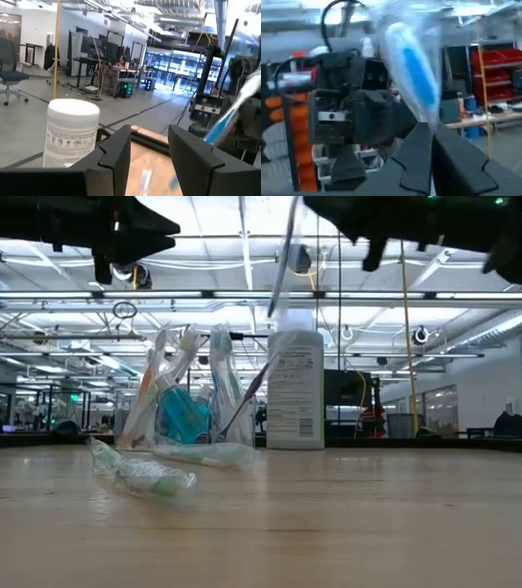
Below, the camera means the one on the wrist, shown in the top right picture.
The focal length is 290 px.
Query: For this image, determine the depth of point (301,123).
Result: ~268 cm
Query: Estimate how far point (274,117) lies from point (512,160) in the physical scene.
Result: ~270 cm
Query: Quick one: depth of point (477,87)?
Result: ~441 cm
Query: If I'm looking through this camera, how far away is point (456,174)?
Result: ~7 cm
Query: Give me the range from the camera to point (390,108).
Result: ~30 cm
Query: Quick one: point (274,117) or point (520,117), which is farther out from the camera?
Result: point (274,117)
Query: In this picture, how far from the camera is point (512,160)?
Result: ~337 cm
Query: What's the distance between point (520,117) and point (390,108)?
Result: ~230 cm
